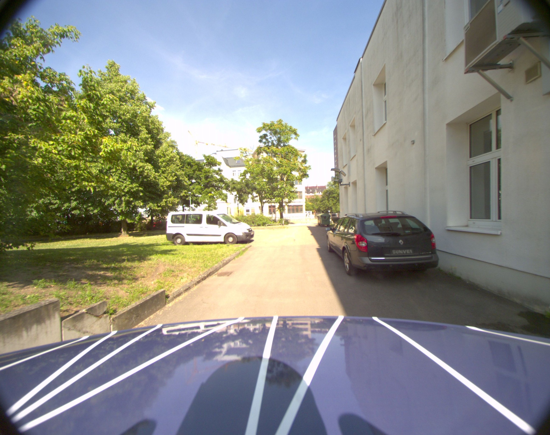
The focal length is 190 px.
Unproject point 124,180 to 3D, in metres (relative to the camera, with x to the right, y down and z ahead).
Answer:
(-11.43, -2.92, 14.58)

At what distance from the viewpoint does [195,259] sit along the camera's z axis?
23.0ft

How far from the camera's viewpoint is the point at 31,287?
3237 mm

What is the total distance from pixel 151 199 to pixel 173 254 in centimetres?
1077

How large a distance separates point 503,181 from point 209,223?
35.6 ft

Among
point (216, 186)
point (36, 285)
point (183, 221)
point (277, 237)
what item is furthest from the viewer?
point (216, 186)

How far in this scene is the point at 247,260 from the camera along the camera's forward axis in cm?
726

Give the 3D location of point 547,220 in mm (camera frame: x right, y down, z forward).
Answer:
(3492, 10, 2481)

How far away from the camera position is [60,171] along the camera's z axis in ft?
11.6

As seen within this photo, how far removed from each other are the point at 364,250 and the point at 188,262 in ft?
17.9

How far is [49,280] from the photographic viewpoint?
3.65m

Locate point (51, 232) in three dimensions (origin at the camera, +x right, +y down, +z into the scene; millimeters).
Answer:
(-5763, 325, 4956)

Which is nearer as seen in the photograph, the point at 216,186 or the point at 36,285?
the point at 36,285

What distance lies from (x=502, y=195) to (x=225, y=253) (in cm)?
771

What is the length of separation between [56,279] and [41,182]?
6.15ft

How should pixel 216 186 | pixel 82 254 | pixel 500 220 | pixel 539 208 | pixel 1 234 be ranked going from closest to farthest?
pixel 539 208 → pixel 500 220 → pixel 1 234 → pixel 82 254 → pixel 216 186

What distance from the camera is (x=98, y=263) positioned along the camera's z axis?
5515 millimetres

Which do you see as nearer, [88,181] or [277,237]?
[88,181]

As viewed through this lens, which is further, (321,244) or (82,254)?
(321,244)

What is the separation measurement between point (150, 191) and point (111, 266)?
40.2ft

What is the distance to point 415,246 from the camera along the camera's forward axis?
12.1 ft

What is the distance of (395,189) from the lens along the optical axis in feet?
21.1

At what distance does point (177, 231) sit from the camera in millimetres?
10579
